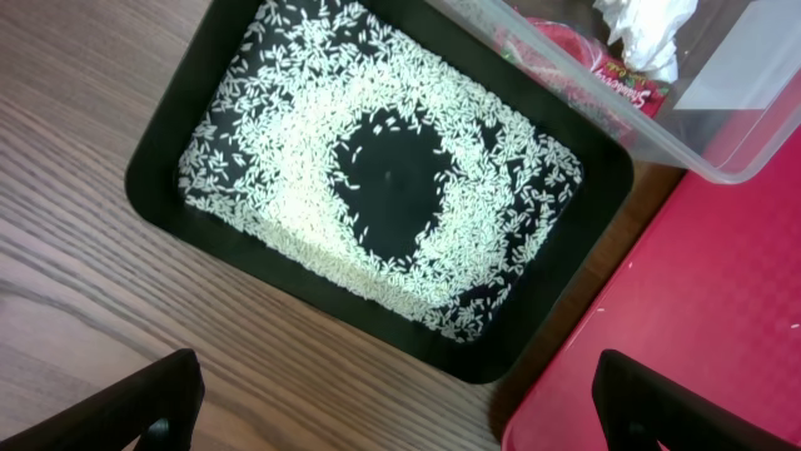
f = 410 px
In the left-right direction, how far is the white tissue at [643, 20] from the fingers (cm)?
Seen from the wrist camera, the white tissue at [643, 20] is offset from the fingertips by 14.9 centimetres right.
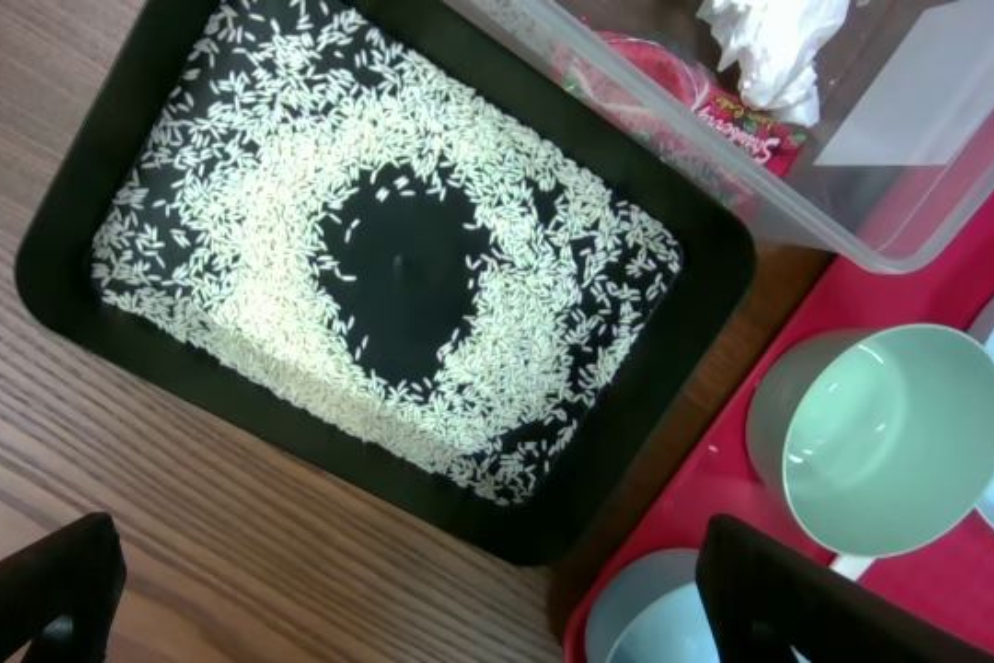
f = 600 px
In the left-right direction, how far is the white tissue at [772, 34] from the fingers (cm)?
Seen from the wrist camera, the white tissue at [772, 34] is offset from the fingertips by 15.0 centimetres right.
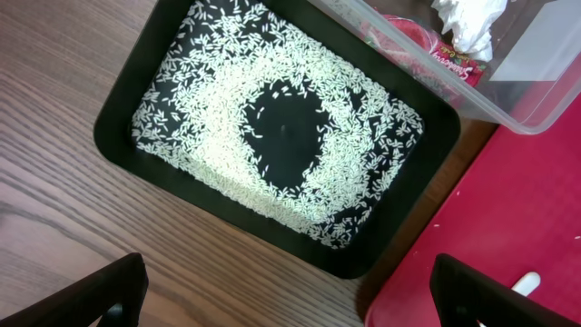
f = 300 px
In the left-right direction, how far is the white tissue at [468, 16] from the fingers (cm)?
Seen from the wrist camera, the white tissue at [468, 16] is offset from the fingertips by 15.1 centimetres right.
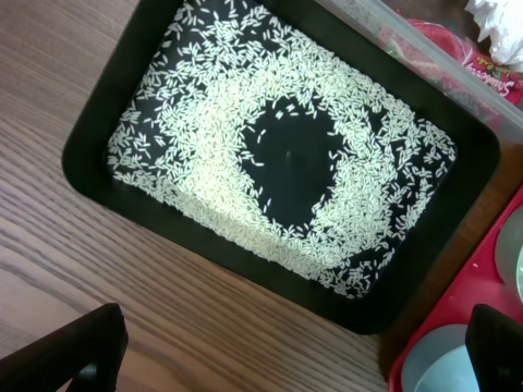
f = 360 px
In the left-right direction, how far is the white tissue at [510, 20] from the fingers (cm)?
Seen from the wrist camera, the white tissue at [510, 20] is offset from the fingertips by 15.0 centimetres right.
